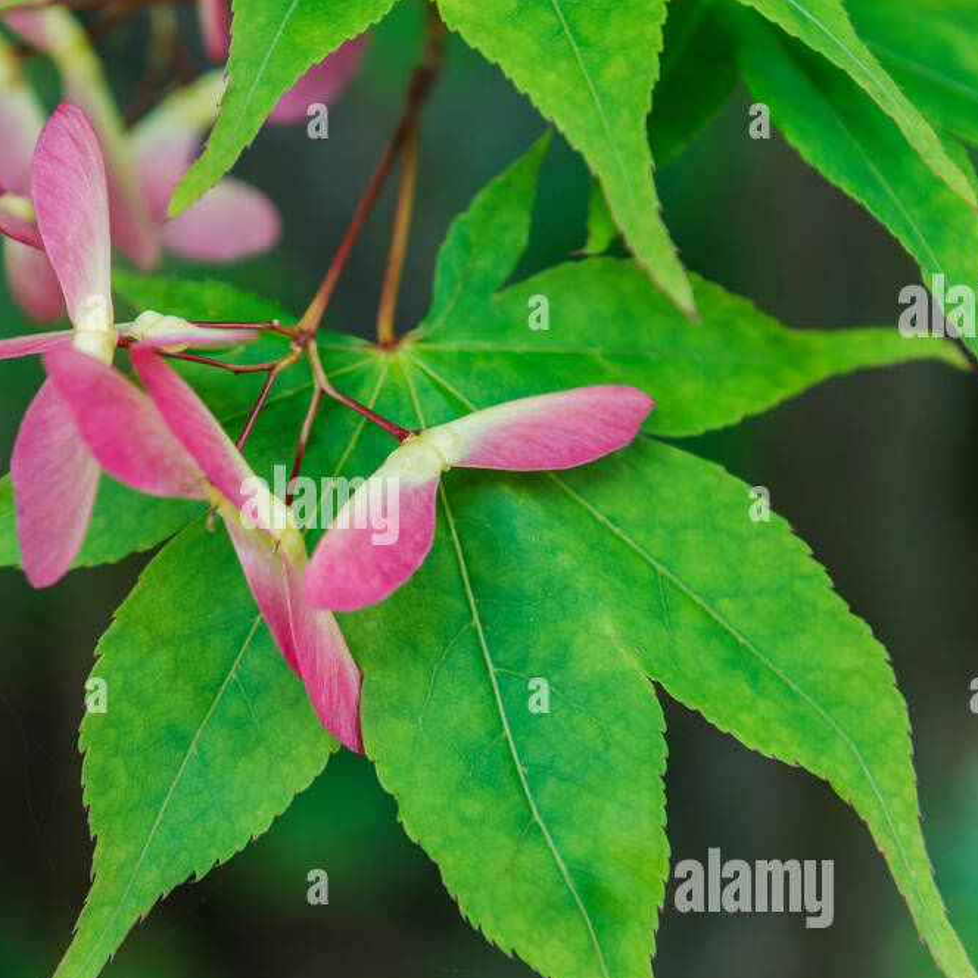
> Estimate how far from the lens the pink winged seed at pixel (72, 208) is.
~14.0 cm
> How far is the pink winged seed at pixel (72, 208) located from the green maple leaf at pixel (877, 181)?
~5.9 cm
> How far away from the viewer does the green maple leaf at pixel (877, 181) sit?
~14.8 cm
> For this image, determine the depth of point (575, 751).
~14.1 cm
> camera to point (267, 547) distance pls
~13.9 cm
